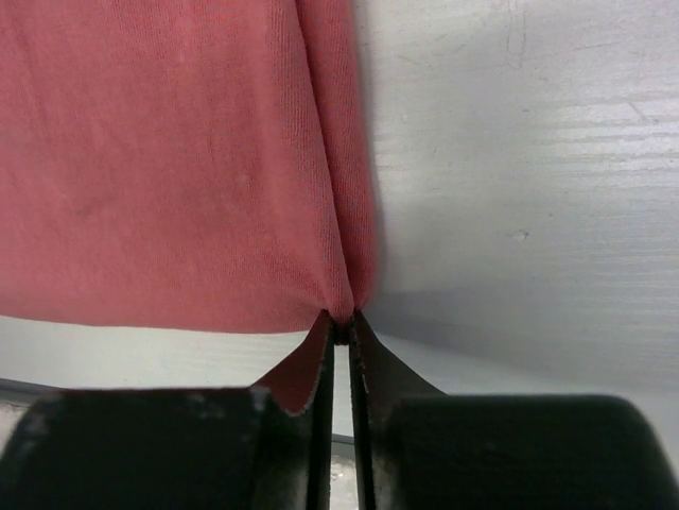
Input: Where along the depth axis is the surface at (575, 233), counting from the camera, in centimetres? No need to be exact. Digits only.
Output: 11
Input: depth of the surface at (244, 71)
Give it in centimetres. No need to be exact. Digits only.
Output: 11
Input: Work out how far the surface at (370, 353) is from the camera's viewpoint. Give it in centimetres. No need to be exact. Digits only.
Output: 10
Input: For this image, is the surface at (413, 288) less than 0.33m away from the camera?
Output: yes
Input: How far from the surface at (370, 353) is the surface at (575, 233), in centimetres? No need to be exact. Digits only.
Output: 6
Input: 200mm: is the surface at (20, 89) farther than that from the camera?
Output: no
